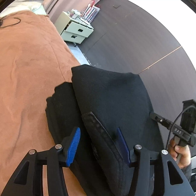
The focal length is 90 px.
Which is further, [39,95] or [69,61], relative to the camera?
[69,61]

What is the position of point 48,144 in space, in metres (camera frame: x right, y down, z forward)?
(-0.118, 0.110, 0.178)

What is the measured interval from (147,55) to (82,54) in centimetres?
89.1

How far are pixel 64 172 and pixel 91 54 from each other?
127.4cm

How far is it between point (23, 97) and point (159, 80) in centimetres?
105.1

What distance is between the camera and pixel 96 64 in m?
1.176

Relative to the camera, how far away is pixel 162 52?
0.704 m

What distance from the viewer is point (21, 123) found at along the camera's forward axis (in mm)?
154

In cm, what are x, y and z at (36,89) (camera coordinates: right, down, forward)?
(-16.9, -2.7, 21.7)

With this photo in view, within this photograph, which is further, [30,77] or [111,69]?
[111,69]

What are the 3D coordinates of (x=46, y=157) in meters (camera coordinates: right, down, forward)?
(-0.046, 0.052, 0.061)

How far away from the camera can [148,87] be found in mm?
894

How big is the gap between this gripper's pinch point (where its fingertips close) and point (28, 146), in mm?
166

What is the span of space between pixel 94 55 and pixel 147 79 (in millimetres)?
727

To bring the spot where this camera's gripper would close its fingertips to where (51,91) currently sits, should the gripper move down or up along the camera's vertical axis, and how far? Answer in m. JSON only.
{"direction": "up", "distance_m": 0.065}

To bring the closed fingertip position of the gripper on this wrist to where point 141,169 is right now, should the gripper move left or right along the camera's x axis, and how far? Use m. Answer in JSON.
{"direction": "right", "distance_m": 0.033}

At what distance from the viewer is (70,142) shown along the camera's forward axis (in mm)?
81

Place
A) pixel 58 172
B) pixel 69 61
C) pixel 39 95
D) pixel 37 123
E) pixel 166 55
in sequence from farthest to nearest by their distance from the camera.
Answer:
pixel 166 55
pixel 69 61
pixel 39 95
pixel 37 123
pixel 58 172

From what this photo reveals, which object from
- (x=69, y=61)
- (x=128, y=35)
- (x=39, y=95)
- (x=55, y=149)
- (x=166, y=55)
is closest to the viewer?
(x=55, y=149)

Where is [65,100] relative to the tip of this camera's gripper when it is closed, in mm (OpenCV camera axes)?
(-57, -40, 30)

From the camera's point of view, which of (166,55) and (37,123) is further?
(166,55)

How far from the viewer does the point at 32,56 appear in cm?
22.0

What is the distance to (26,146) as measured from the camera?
0.139m

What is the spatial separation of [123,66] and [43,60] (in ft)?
2.970

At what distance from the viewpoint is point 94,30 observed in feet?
3.434

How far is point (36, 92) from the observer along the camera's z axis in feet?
0.695

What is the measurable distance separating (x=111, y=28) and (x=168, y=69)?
83.2 cm
